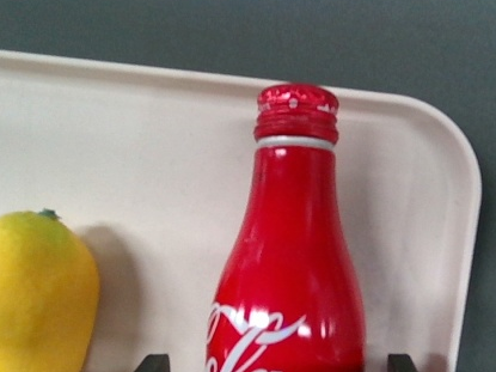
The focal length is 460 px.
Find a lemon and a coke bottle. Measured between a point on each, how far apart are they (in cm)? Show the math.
Lemon: pixel (2, 325), depth ≈ 13.7 cm
Coke bottle: pixel (286, 331), depth ≈ 13.1 cm
Gap in the image plane ≈ 8.5 cm
Depth gap = 13.7 - 13.1 = 0.6 cm
Straight-line distance = √(gap in the image plane² + depth gap²) = √(8.5² + 0.6²) = 8.5 cm
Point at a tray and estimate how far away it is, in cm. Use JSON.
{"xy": [154, 140], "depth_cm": 19.2}
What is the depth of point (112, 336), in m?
0.19
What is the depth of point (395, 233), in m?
0.18
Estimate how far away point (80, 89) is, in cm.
19.8
